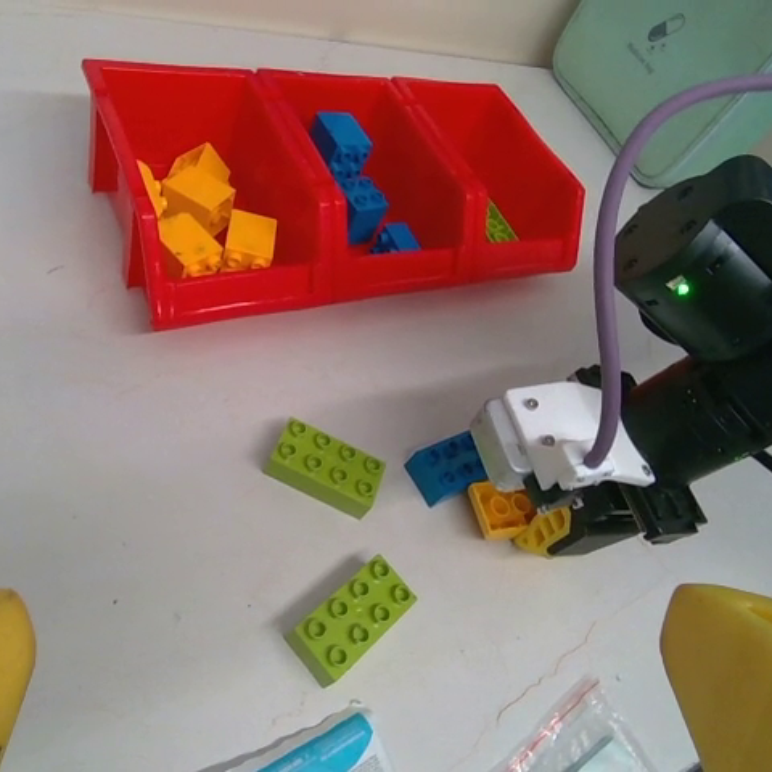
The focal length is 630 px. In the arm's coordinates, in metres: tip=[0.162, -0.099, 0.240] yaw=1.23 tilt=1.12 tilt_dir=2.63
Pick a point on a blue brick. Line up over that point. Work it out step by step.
Blue brick: at (447, 467)
Where the gripper would land: (167, 770)
Offset right in the image ≈ 0.143 m
Offset up in the image ≈ 0.163 m
Image right, in the arm's axes = (cos(yaw), sin(yaw)) = (cos(1.23), sin(1.23)) = (0.334, 0.942)
Image up, in the arm's axes = (-sin(yaw), cos(yaw)) = (-0.942, 0.334)
Move = offset right × image right + offset up × image up = 0.143 × (0.334, 0.942) + 0.163 × (-0.942, 0.334) = (-0.106, 0.189) m
Target = tip + move = (0.162, -0.099) + (-0.106, 0.189) = (0.056, 0.090) m
Length of the move = √((-0.106)² + 0.189²) = 0.217 m
Lined up before moving (within 0.02 m)? 0.217 ≥ 0.02, so no
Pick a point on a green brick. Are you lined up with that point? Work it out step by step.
Green brick: at (361, 611)
Where the gripper would land: (167, 770)
Offset right in the image ≈ 0.083 m
Offset up in the image ≈ 0.070 m
Image right, in the arm's axes = (cos(yaw), sin(yaw)) = (cos(1.23), sin(1.23)) = (0.334, 0.942)
Image up, in the arm's axes = (-sin(yaw), cos(yaw)) = (-0.942, 0.334)
Move = offset right × image right + offset up × image up = 0.083 × (0.334, 0.942) + 0.070 × (-0.942, 0.334) = (-0.038, 0.102) m
Target = tip + move = (0.162, -0.099) + (-0.038, 0.102) = (0.124, 0.003) m
Length of the move = √((-0.038)² + 0.102²) = 0.109 m
Lined up (within 0.02 m)? 0.109 ≥ 0.02, so no
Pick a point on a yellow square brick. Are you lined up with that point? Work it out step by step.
Yellow square brick: at (250, 232)
Where the gripper would land: (167, 770)
Offset right in the image ≈ 0.003 m
Offset up in the image ≈ 0.306 m
Image right, in the arm's axes = (cos(yaw), sin(yaw)) = (cos(1.23), sin(1.23)) = (0.334, 0.942)
Image up, in the arm's axes = (-sin(yaw), cos(yaw)) = (-0.942, 0.334)
Move = offset right × image right + offset up × image up = 0.003 × (0.334, 0.942) + 0.306 × (-0.942, 0.334) = (-0.287, 0.105) m
Target = tip + move = (0.162, -0.099) + (-0.287, 0.105) = (-0.125, 0.006) m
Length of the move = √((-0.287)² + 0.105²) = 0.306 m
Lined up (within 0.02 m)? 0.306 ≥ 0.02, so no
